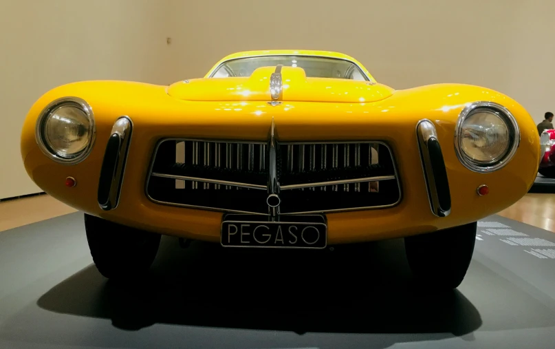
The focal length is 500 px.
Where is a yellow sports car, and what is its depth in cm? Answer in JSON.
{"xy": [281, 162], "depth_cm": 165.0}
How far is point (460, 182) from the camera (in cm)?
149.6
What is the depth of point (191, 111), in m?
1.51
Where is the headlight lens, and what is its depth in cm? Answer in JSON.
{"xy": [486, 137], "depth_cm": 148.5}
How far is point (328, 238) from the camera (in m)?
1.54
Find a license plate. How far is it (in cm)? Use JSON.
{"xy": [274, 231], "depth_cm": 150.0}
